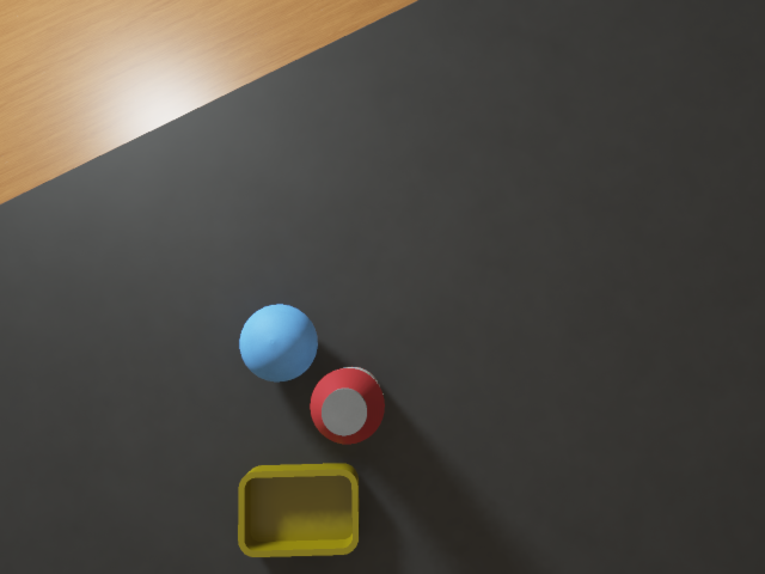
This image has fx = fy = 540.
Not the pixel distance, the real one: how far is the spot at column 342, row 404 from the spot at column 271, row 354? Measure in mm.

About 123 mm

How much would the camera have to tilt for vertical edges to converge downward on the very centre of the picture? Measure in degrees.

About 8°

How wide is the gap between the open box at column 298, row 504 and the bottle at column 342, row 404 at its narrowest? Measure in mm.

About 35 mm

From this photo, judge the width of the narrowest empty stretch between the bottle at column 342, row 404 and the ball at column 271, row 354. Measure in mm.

About 20 mm

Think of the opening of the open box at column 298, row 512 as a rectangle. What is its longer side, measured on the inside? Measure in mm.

About 95 mm

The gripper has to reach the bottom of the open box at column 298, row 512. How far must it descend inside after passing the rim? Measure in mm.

About 24 mm

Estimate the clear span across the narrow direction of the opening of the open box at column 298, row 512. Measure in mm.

About 61 mm

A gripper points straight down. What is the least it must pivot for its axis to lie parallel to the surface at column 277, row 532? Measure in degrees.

About 90°

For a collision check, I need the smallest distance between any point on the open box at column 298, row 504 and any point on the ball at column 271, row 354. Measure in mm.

About 78 mm

